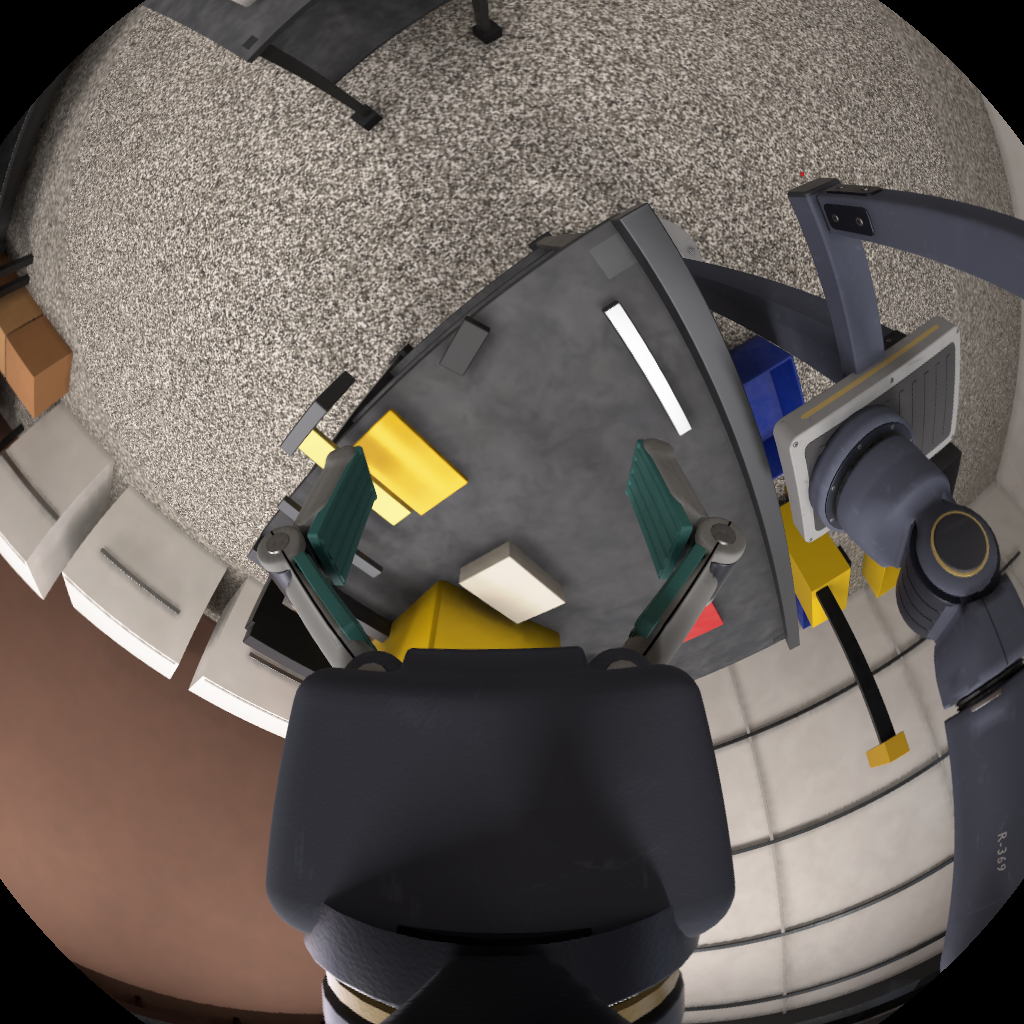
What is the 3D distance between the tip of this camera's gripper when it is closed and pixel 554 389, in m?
0.251

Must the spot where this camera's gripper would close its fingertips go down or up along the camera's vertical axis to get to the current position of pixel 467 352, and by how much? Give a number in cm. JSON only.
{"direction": "up", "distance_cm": 12.5}

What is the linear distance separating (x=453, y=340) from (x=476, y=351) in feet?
0.075

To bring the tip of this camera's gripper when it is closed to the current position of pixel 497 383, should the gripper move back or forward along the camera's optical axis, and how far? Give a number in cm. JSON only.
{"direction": "forward", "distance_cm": 22.0}

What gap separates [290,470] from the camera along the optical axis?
4.737ft

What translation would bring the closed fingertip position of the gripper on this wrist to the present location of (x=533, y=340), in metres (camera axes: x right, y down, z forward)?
(0.024, -0.142, 0.191)

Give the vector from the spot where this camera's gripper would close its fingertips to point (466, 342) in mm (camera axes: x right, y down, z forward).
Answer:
(-36, -133, 175)

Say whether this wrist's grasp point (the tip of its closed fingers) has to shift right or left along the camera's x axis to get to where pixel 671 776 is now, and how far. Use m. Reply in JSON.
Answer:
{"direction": "right", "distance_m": 0.027}

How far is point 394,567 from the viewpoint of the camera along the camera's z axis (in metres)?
0.533

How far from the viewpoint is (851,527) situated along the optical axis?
232 mm

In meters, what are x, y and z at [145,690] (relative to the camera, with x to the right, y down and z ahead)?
(-2.637, 1.284, 1.591)

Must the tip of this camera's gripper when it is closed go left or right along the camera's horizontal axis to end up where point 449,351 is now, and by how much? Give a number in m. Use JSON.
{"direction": "left", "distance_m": 0.051}

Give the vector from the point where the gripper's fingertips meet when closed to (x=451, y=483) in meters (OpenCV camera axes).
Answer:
(-0.064, -0.016, 0.289)

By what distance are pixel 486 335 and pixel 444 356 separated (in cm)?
4.3

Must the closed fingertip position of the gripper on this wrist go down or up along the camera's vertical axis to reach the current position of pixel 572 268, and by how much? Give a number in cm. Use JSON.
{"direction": "up", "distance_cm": 19.5}

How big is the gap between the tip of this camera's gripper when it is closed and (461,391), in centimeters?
25.1

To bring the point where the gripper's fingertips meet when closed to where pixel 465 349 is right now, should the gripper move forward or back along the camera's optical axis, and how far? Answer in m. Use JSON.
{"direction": "forward", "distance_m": 0.179}

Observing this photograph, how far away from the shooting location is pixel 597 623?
63.0 centimetres

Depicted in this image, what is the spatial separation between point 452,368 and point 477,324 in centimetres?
4.7

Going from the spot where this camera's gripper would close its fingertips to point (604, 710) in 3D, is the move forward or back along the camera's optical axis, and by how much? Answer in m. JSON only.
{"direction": "back", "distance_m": 0.086}
